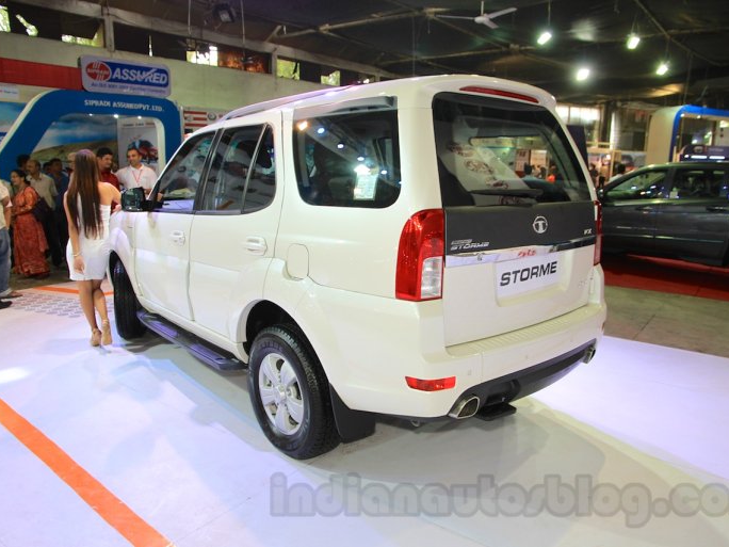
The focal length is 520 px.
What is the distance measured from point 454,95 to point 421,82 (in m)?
0.18

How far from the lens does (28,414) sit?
10.4ft

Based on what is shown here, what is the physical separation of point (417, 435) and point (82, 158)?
3199 mm

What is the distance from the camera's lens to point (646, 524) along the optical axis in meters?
2.19

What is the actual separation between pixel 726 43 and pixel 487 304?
13.3 metres

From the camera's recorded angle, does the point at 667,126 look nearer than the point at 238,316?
No

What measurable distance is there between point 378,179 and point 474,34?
1138cm

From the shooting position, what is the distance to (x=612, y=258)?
8.49 meters

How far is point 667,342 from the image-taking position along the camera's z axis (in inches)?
177

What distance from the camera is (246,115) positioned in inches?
116

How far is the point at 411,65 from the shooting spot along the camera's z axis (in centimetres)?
1731

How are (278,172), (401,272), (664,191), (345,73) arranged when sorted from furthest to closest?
(345,73)
(664,191)
(278,172)
(401,272)

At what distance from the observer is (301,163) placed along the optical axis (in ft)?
7.98

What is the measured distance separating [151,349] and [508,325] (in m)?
3.15

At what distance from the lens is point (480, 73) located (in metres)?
15.7

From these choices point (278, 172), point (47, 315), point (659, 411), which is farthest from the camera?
point (47, 315)

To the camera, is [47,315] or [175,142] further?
[175,142]

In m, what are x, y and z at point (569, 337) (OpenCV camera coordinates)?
(0.97, 0.30, 2.42)

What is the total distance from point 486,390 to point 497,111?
4.16ft

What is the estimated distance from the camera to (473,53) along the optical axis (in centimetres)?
1399

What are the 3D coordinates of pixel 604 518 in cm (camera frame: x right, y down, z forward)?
(104, 106, 222)

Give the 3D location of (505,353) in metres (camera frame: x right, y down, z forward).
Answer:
(0.58, 0.33, 2.12)

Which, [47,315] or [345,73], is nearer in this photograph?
[47,315]
